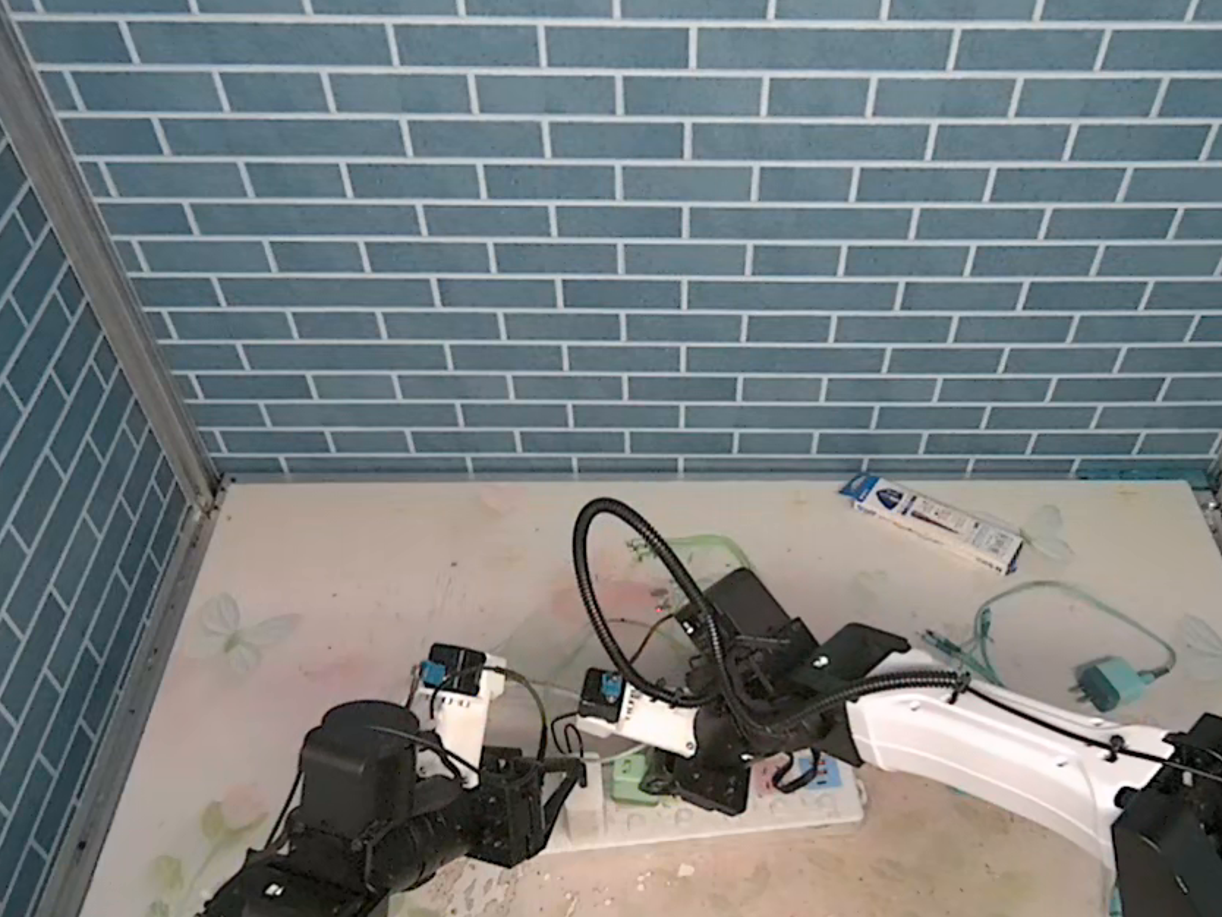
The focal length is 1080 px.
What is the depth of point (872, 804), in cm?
97.9
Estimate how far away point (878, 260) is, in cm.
106.2
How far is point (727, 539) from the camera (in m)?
1.18
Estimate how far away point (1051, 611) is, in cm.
113.1
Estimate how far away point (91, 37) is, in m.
0.90
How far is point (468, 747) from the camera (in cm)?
72.5
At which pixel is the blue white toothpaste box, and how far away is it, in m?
(950, 529), 1.178 m
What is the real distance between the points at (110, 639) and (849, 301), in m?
0.82
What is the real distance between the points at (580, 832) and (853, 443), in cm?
58.7
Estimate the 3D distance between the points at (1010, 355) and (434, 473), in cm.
65.3
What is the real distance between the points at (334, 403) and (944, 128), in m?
0.70
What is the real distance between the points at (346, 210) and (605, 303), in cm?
26.3
